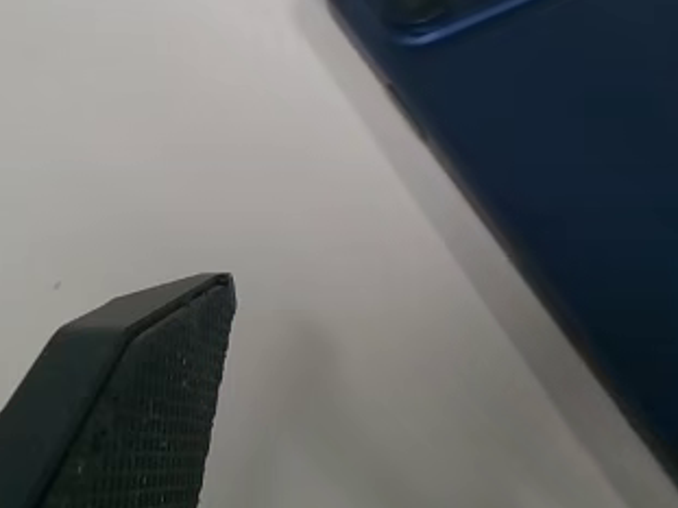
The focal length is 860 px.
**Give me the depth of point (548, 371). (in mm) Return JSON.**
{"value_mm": 136}

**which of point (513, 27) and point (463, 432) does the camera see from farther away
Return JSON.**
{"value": "point (513, 27)"}

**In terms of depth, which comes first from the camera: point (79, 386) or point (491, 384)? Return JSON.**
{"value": "point (79, 386)"}

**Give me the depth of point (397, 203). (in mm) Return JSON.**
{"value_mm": 163}

